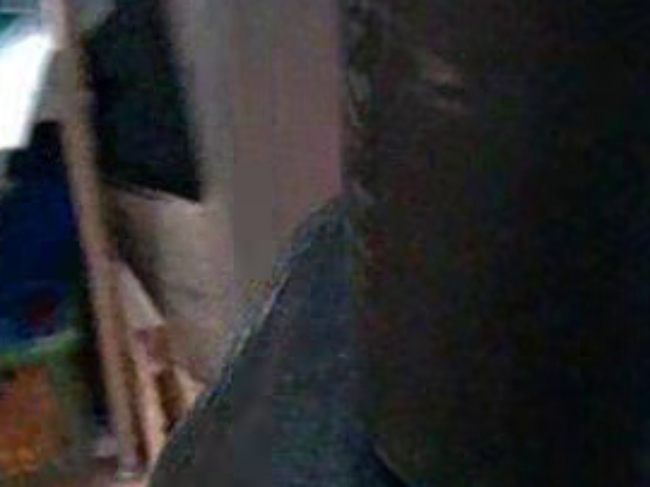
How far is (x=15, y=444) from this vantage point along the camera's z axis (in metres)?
0.89

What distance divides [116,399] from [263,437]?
2.884ft

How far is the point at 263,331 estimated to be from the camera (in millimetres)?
68

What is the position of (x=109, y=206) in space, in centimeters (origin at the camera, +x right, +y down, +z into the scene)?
(-16.7, -3.1, 78.9)

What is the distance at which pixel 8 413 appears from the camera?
85.9cm

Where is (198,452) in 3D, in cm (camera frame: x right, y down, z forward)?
(-0.8, 1.3, 6.3)

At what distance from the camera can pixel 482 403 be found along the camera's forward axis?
5.5 centimetres

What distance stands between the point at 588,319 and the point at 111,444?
954 mm

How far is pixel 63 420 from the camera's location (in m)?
0.88

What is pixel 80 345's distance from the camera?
0.85m

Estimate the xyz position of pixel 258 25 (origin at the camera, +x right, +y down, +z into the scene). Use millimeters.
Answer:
(-27, -92, 409)

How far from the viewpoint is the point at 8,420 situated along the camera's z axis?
0.86 meters

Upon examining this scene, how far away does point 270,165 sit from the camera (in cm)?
45.8

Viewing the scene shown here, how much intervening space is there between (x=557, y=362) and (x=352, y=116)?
0.02m

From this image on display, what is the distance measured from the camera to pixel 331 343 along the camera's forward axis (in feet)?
0.21
